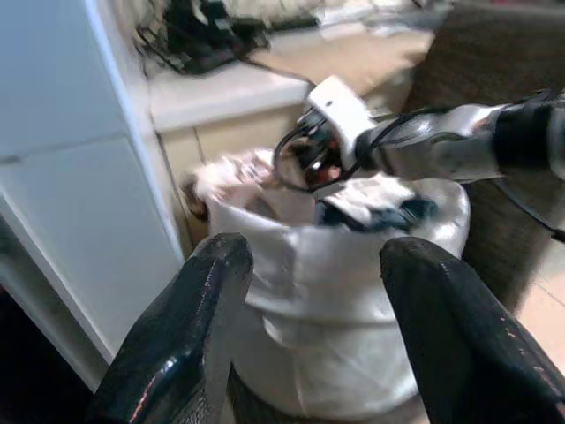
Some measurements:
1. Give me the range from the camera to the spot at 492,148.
26.3 cm
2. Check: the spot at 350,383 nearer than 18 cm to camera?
no
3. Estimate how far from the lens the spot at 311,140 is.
37.4 cm
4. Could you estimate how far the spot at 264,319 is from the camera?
37.5 cm
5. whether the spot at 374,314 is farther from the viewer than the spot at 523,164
yes
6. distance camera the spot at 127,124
30.1 cm
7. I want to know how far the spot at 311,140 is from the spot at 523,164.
19.1 cm
